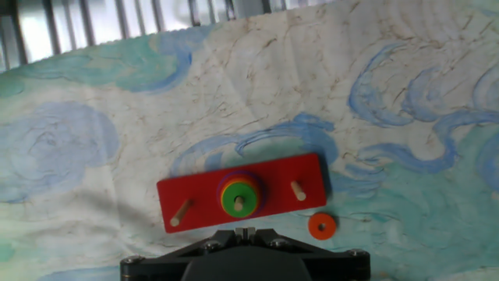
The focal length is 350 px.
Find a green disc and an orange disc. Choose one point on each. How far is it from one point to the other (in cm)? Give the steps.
Green disc: pixel (239, 190), depth ≈ 34.9 cm
Orange disc: pixel (321, 222), depth ≈ 38.7 cm
Offset in the image plane ≈ 9.8 cm
Depth offset = 38.7 - 34.9 = 3.8 cm
Total distance = √(offset in the image plane² + depth offset²) = √(9.8² + 3.8²) = 10.5 cm
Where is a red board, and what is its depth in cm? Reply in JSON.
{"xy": [195, 187], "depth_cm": 38.3}
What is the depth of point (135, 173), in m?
0.394
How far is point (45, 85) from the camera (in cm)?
39.2
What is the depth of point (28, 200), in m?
0.396
